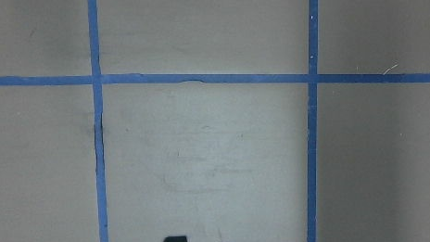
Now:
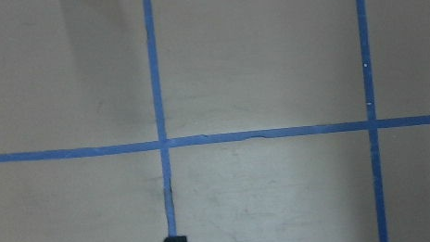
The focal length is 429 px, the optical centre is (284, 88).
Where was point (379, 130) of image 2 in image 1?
[319, 84]
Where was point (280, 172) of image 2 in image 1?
[215, 119]
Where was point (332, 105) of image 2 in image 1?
[273, 55]
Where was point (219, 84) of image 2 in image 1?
[159, 23]
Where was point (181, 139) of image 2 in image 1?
[115, 76]
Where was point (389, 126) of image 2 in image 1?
[329, 81]
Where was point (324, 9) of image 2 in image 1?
out of view
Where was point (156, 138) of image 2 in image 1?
[89, 73]
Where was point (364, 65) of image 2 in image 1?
[311, 17]
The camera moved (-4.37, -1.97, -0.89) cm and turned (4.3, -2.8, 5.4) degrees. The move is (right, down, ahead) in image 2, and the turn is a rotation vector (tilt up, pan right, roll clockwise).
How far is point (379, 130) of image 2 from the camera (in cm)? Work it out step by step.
In image 1: (319, 84)
Lens distortion: small
Corrected for the turn = (319, 84) rotated by (-4.3, 2.8, -5.4) degrees = (341, 112)
Disparity in x = 341 − 379 = -38 px
Pixels from centre = 341 − 284 = 57 px
Depth = (focal length × move right − pixels from centre × move ahead) ÷ disparity = (429 × (-4.37) − 57 × (-0.89)) ÷ (-38) = (-1874.73 − (-50.73)) ÷ (-38) = -1824 ÷ (-38) = 48.0 cm
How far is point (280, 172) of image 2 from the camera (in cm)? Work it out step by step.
In image 1: (215, 119)
Lens distortion: small
Corrected for the turn = (215, 119) rotated by (-4.3, 2.8, -5.4) degrees = (241, 157)
Disparity in x = 241 − 280 = -39 px
Pixels from centre = 241 − 284 = -43 px
Depth = (focal length × move right − pixels from centre × move ahead) ÷ disparity = (429 × (-4.37) − (-43) × (-0.89)) ÷ (-39) = (-1874.73 − 38.27) ÷ (-39) = -1913 ÷ (-39) = 49.1 cm
